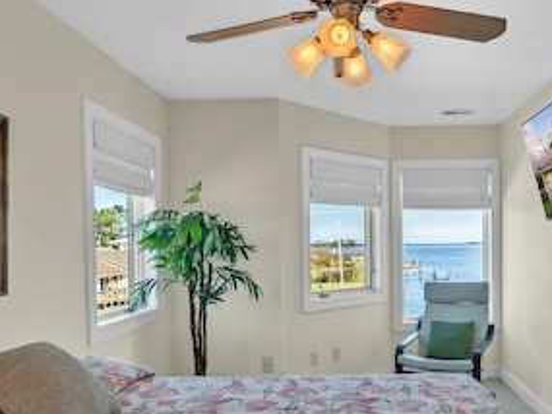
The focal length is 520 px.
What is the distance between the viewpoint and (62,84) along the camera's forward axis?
2979 mm

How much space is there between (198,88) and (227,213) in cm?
99

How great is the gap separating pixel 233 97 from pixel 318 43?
2.27m

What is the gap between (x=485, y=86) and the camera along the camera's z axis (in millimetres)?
3710

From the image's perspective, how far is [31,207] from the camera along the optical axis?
2680mm

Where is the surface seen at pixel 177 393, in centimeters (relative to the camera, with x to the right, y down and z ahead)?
(-43, 85, 239)

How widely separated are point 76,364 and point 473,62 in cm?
279

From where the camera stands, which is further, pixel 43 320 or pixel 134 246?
pixel 134 246

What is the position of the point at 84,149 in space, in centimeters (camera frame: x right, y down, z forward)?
(-103, -30, 312)

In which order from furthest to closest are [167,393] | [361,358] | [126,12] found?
[361,358] > [126,12] > [167,393]

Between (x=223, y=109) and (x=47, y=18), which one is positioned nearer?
(x=47, y=18)

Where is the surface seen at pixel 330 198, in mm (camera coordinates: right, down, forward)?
(506, -64, 4545)

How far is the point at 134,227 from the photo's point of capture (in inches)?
151

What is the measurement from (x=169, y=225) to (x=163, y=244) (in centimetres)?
16

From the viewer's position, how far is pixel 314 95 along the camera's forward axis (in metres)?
4.16

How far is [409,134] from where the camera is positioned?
498cm

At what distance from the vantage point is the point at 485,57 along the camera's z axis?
124 inches

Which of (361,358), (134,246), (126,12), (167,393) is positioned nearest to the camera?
(167,393)

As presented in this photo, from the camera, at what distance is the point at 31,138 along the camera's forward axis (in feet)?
8.84

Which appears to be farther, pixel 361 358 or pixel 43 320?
pixel 361 358

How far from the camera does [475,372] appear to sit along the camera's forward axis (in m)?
3.51

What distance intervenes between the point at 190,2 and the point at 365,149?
2523mm

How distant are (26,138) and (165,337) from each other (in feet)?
6.62
